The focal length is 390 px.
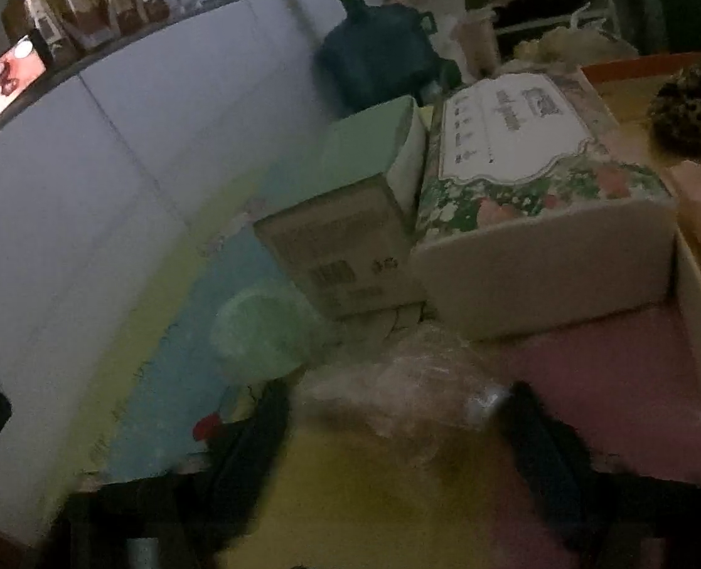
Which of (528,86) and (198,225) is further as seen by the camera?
(198,225)

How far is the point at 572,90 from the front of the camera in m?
0.137

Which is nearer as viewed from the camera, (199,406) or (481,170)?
(481,170)

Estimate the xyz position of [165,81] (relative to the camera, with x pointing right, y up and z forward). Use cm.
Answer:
(-27.8, 29.0, 46.0)

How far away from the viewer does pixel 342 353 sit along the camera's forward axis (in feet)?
0.570

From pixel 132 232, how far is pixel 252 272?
0.239m

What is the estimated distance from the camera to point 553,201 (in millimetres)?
93

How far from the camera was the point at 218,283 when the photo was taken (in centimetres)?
29.8

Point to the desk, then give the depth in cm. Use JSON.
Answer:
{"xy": [384, 521], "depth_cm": 11.2}

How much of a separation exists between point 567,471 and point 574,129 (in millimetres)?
108

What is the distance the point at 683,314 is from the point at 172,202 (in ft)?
1.716

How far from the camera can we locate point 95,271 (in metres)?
0.362

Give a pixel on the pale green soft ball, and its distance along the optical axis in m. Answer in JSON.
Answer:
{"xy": [258, 333], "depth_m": 0.162}

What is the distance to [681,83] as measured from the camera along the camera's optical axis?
135mm

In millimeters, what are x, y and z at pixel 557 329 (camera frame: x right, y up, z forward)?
(75, -17, 126)

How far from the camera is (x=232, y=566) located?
12.3 cm

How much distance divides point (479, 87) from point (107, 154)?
1.383ft

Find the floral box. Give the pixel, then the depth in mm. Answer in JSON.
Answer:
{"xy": [535, 207], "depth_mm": 96}

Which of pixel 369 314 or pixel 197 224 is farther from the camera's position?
pixel 197 224

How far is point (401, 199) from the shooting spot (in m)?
0.136
